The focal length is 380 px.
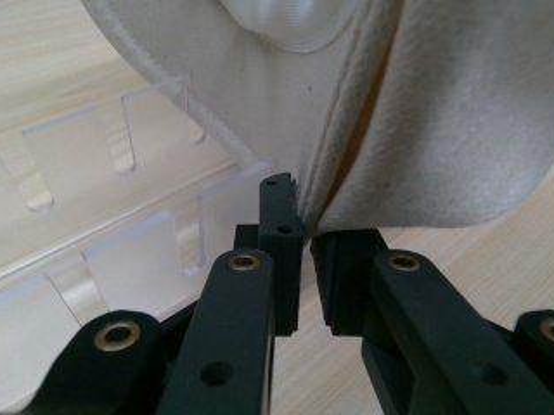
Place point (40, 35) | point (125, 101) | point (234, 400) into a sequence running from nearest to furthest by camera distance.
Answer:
point (234, 400) < point (125, 101) < point (40, 35)

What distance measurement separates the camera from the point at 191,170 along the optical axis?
0.672 feet

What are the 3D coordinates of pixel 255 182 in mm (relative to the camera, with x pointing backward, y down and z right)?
(-129, -9, -7)

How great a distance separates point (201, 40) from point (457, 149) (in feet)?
0.380

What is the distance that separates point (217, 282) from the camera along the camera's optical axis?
68 millimetres

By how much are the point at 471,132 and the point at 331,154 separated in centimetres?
2.7

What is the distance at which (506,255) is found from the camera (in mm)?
197

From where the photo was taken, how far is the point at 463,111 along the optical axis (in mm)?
62

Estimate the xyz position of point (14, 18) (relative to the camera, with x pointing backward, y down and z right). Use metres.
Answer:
(-0.312, -0.158, -0.219)

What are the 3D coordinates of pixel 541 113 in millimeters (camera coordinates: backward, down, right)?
(-65, -17, 46)

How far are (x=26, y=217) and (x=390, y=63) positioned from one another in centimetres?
16.4

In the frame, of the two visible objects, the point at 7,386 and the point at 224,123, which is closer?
the point at 7,386

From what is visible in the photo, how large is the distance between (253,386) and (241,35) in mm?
113

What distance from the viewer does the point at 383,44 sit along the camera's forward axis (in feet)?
0.205

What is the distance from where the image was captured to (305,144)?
0.101 m

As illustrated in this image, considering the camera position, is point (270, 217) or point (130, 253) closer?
point (270, 217)

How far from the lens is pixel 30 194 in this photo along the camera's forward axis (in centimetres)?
15.9

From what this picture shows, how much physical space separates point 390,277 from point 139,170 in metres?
0.145

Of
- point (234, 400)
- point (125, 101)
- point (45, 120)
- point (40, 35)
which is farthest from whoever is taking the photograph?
point (40, 35)

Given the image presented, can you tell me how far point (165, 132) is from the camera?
0.581 ft

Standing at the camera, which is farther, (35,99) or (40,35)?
(40,35)

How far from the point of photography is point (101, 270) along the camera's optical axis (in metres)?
0.116

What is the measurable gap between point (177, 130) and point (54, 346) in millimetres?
104
